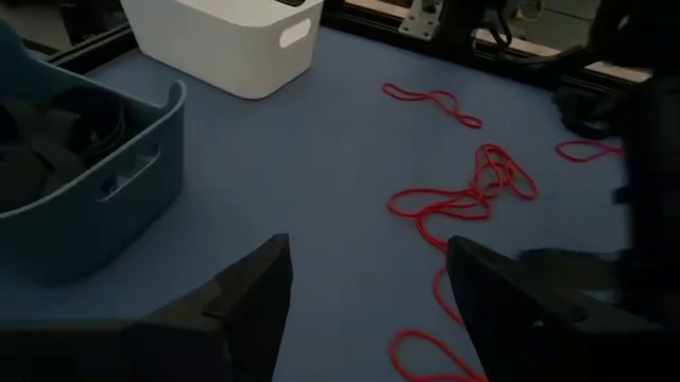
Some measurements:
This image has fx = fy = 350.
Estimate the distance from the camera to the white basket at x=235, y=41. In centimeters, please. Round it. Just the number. 31
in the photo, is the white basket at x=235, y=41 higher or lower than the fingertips higher
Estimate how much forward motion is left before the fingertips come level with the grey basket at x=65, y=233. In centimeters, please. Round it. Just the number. 6
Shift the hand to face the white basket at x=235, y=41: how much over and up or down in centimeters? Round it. left 11 / up 8
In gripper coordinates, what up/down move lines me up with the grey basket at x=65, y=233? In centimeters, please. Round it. down 2
